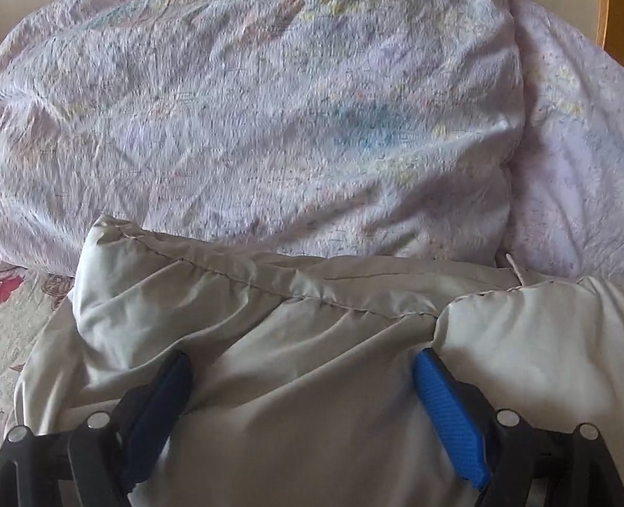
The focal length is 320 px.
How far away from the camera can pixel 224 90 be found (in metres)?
0.211

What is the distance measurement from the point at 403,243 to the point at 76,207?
26.4cm

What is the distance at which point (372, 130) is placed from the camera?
0.213 m

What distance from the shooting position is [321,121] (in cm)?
20.9

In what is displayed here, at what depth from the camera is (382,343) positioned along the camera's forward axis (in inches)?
4.91

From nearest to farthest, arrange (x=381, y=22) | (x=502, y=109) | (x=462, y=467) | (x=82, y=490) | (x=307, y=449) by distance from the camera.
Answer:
(x=82, y=490) < (x=462, y=467) < (x=307, y=449) < (x=381, y=22) < (x=502, y=109)

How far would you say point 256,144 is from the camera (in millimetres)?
216

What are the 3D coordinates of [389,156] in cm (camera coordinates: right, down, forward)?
(5.4, -6.8, 20.9)

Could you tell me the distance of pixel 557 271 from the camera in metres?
0.248

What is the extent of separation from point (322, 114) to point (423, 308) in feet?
0.478

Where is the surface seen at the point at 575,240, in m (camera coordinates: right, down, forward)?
(0.264, -0.018, 0.238)

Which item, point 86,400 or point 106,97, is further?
point 106,97

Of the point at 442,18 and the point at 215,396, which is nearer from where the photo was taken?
the point at 215,396

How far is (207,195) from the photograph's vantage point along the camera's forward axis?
22.2cm

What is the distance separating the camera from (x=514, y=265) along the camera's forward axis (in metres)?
0.248

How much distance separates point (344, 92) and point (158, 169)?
0.493 ft

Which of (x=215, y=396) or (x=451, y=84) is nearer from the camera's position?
(x=215, y=396)

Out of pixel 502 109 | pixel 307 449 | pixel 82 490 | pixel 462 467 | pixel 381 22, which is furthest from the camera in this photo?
pixel 502 109

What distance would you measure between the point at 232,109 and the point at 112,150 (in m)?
0.110

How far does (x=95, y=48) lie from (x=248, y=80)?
151mm

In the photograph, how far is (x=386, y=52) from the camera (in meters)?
0.192

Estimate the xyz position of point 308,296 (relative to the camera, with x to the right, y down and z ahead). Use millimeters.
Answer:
(-1, 19, 137)

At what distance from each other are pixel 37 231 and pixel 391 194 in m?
0.308
